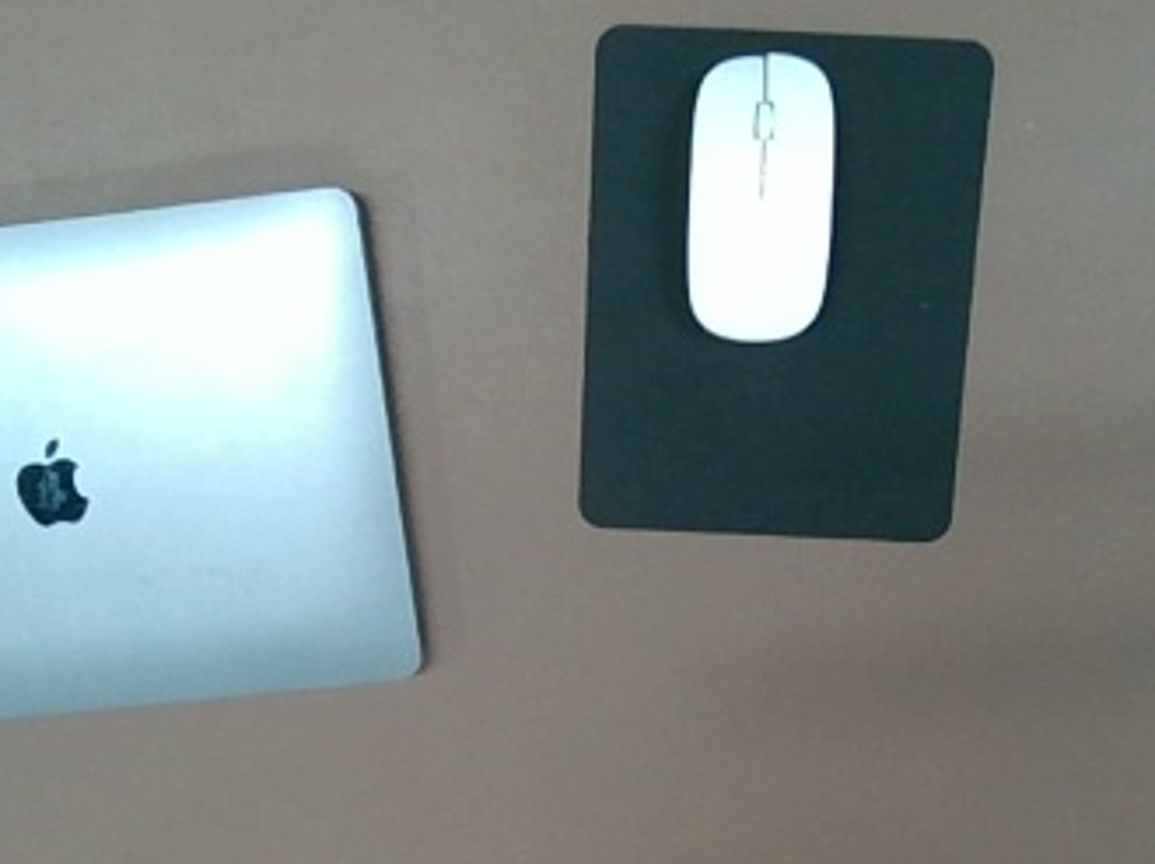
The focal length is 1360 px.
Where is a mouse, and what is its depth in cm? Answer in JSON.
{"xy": [764, 131], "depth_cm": 54.4}
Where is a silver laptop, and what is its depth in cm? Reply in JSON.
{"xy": [47, 466], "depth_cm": 59.0}
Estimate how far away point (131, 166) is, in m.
0.57
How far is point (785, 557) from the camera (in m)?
0.61
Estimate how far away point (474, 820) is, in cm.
63.6
